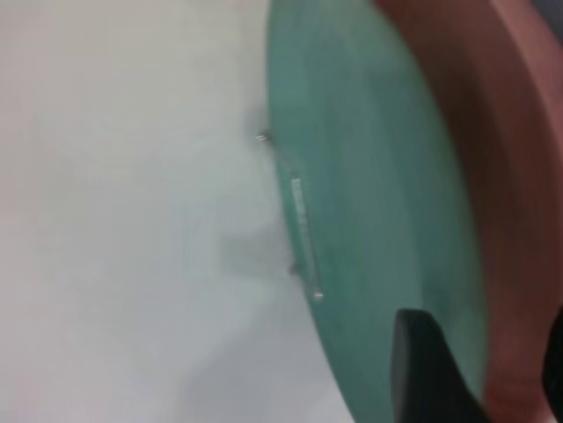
Question: Camera-to-spot at pixel (279, 375) range?
Answer: ~14.0 inches

Question: Camera-to-spot at pixel (161, 372) range?
Answer: ~13.6 inches

Question: Camera-to-spot at pixel (34, 277) range?
Answer: ~12.9 inches

Question: Camera-to-spot at pixel (123, 13) range?
Answer: ~12.2 inches

Question: Camera-to-spot at pixel (248, 258) range?
Answer: ~13.4 inches

Question: Camera-to-spot at pixel (164, 94) range?
Answer: ~12.6 inches

